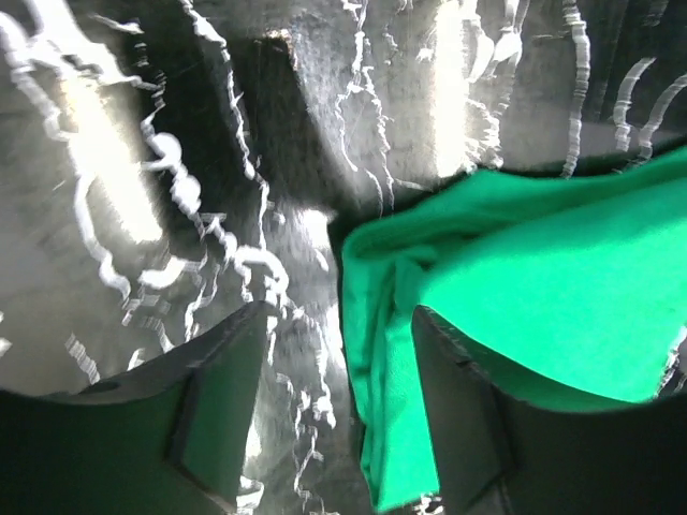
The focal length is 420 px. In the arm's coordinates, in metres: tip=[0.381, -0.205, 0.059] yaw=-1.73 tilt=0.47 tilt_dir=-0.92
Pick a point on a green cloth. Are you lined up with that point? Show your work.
Green cloth: pixel (561, 274)
Going straight down, the gripper lands at: (312, 265)
Gap right in the picture ~ 0.104 m
Gap up in the picture ~ -0.004 m
Picture right, in the arm's axes = (cos(yaw), sin(yaw)) = (cos(-1.73), sin(-1.73)) = (-0.159, -0.987)
Picture up, in the arm's axes = (-sin(yaw), cos(yaw)) = (0.987, -0.159)
Move = gap right * picture right + gap up * picture up = 0.104 * (-0.159, -0.987) + (-0.004) * (0.987, -0.159) = (-0.020, -0.102) m
Goal = tip + move = (0.381, -0.205) + (-0.020, -0.102) = (0.361, -0.307) m
Length of the move = sqrt((-0.020)**2 + (-0.102)**2) = 0.104 m
Lined up (within 0.02 m)? 0.104 >= 0.02, so no
